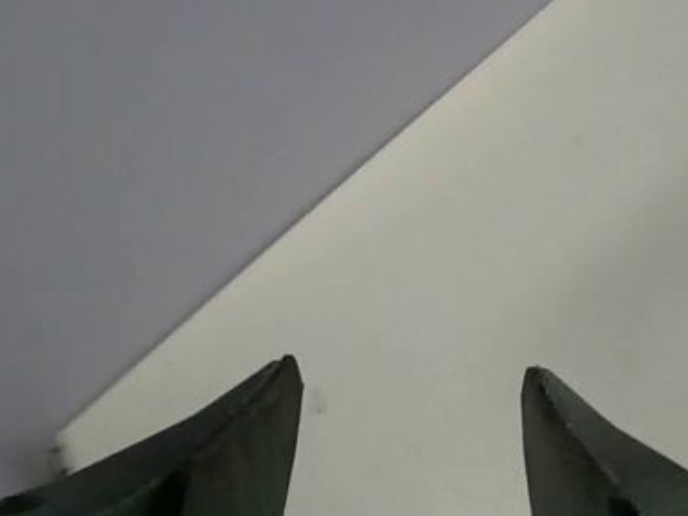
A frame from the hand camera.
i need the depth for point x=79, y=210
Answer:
0.599 m
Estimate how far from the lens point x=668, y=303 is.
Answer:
0.528 m
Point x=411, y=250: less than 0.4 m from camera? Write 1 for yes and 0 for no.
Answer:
0
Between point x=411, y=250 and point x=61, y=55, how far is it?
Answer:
0.321 m
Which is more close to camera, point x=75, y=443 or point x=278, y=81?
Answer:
point x=278, y=81
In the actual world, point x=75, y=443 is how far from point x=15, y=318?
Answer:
0.189 m
